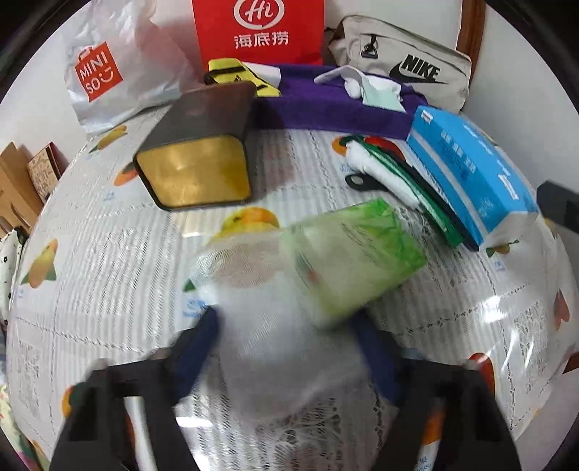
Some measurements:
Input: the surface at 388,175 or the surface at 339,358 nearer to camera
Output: surface at 339,358
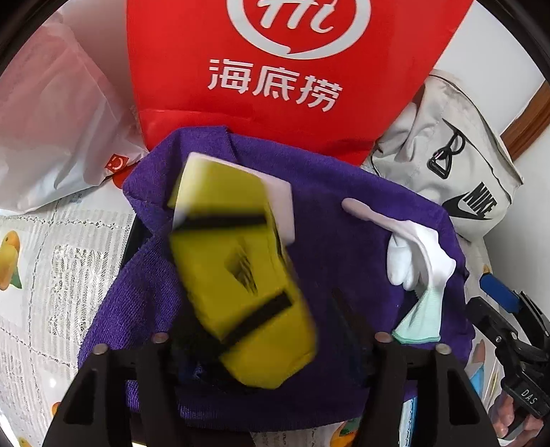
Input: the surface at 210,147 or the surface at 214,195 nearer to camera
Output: surface at 214,195
